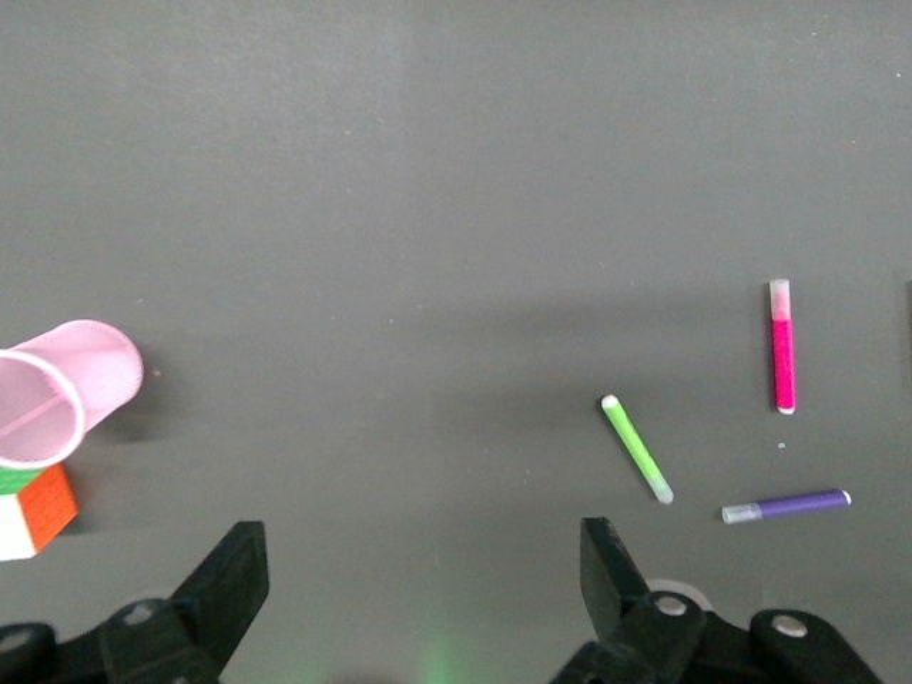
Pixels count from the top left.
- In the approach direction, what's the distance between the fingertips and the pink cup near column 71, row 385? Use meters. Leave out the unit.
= 0.223
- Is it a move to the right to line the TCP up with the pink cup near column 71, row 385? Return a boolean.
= false
